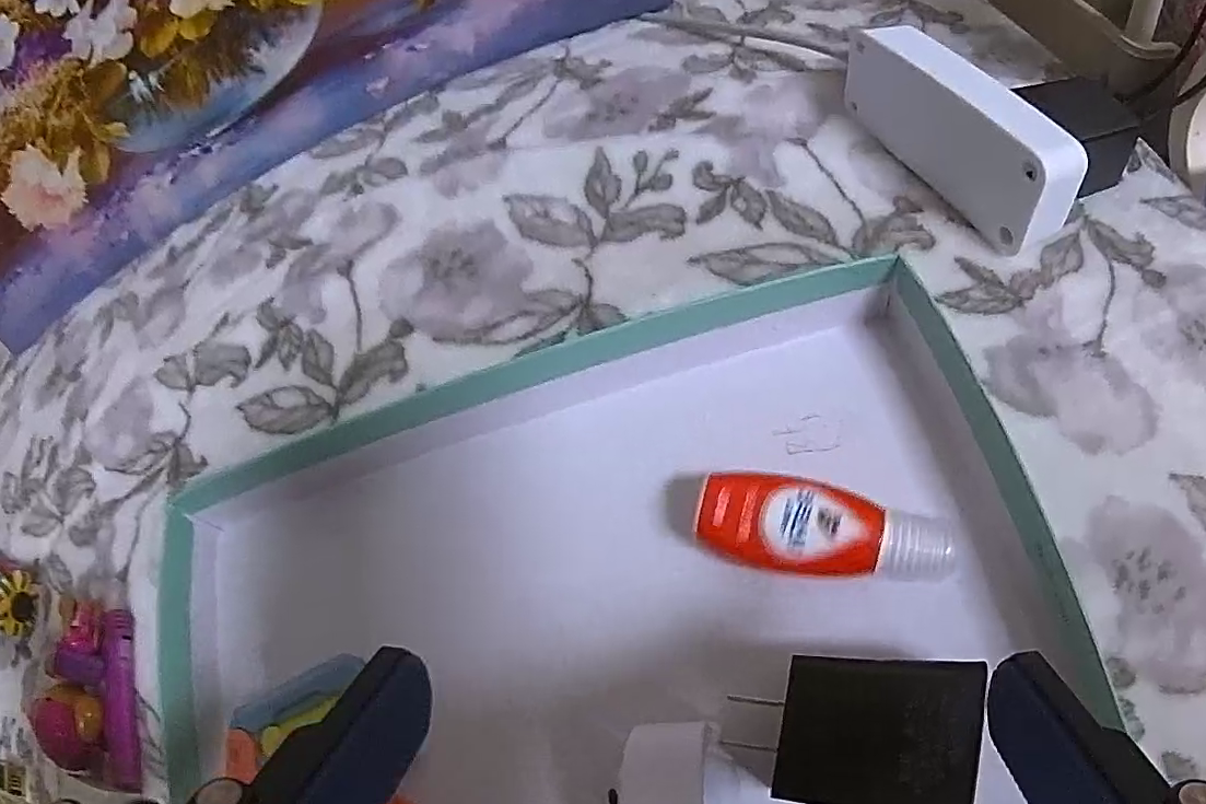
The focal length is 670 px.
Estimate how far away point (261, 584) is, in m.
0.212
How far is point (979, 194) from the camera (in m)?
0.231
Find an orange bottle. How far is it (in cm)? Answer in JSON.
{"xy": [773, 522], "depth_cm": 18.0}
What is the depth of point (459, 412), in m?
0.214
